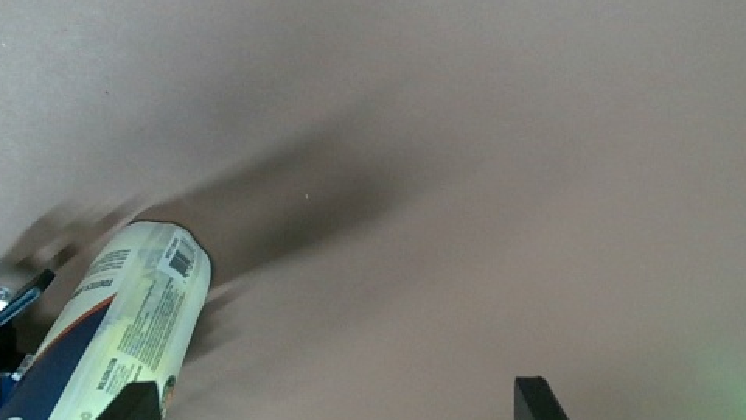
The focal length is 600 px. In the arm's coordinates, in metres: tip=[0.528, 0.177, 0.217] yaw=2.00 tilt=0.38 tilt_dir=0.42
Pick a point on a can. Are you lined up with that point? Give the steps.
Can: at (123, 327)
Going straight down, the gripper lands at: (356, 94)
Gap right in the picture ≈ -0.120 m
Gap up in the picture ≈ -0.088 m
Picture right, in the arm's axes = (cos(yaw), sin(yaw)) = (cos(2.00), sin(2.00)) = (-0.416, 0.909)
Picture up, in the arm's axes = (-sin(yaw), cos(yaw)) = (-0.909, -0.416)
Move = gap right * picture right + gap up * picture up = -0.120 * (-0.416, 0.909) + (-0.088) * (-0.909, -0.416) = (0.130, -0.072) m
New position = tip + move = (0.528, 0.177) + (0.130, -0.072) = (0.658, 0.105) m
Length of the move = sqrt(0.130^2 + (-0.072)^2) = 0.149 m
Lined up (within 0.02 m)? 0.149 >= 0.02, so no
